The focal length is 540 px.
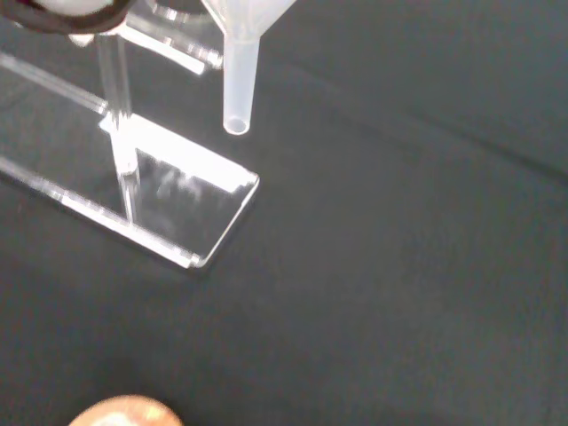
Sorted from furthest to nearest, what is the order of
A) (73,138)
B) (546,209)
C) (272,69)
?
1. (272,69)
2. (546,209)
3. (73,138)

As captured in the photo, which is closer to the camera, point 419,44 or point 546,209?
point 546,209

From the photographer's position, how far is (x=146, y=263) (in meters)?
0.407

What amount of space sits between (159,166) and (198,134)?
2.00 inches

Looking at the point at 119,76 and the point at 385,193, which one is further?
the point at 385,193

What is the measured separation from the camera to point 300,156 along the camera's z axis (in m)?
0.490

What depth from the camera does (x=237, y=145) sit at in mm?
487

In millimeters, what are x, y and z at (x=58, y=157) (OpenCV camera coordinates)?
(-187, -46, 447)

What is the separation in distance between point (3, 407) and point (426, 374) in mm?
280

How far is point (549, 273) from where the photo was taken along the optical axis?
0.461 metres

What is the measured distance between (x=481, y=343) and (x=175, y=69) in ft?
1.208

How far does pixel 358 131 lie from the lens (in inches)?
20.48

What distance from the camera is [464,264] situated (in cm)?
45.2

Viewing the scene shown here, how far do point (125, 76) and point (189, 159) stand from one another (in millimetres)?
112

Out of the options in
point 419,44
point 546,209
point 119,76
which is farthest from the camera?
point 419,44

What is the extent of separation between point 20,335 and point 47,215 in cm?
9.7

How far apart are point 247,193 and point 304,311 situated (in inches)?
4.51

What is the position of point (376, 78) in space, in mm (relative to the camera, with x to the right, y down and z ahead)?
(94, -142, 568)

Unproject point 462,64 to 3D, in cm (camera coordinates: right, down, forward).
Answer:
(19.5, -16.6, 60.5)

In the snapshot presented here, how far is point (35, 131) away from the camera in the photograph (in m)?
0.458

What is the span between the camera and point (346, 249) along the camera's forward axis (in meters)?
0.442

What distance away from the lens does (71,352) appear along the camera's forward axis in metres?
0.361
